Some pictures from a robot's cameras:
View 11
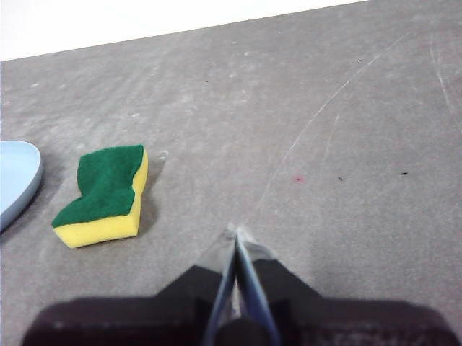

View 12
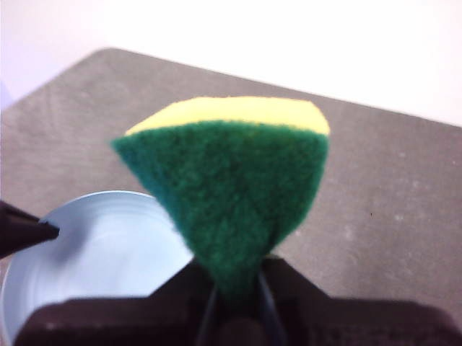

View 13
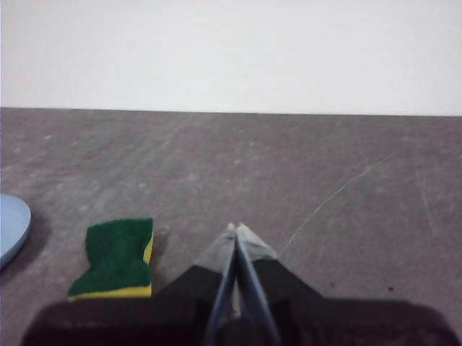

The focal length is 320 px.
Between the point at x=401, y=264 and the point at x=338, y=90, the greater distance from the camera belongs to the point at x=338, y=90.
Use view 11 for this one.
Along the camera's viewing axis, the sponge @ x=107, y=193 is 28.3 cm out.
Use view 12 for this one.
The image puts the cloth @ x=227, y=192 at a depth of 8.6 cm.
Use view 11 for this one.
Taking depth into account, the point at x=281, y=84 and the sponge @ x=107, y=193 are 28.5 cm apart.
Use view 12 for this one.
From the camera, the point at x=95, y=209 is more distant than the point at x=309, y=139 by 31.8 cm.
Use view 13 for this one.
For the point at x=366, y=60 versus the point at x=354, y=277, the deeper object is the point at x=366, y=60.
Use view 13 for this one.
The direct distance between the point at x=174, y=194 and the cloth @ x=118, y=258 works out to 17.3 cm.
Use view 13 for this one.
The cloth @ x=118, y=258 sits 30.3 cm from the camera.
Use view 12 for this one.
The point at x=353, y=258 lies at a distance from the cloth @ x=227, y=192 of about 43.4 cm.
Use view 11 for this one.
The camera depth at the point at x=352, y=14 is 61.9 cm.
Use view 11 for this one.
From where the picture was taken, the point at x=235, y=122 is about 40.2 cm away.
